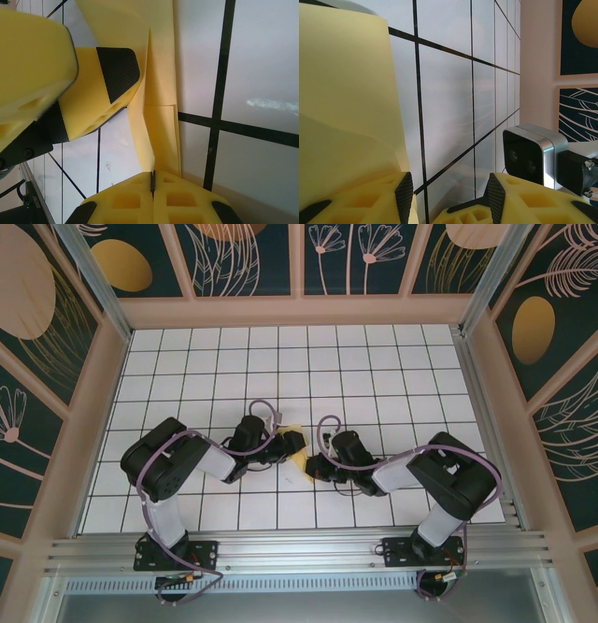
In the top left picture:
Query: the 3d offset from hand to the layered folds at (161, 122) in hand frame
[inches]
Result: 0.2 inches to the right, 1.1 inches up, 0.5 inches forward
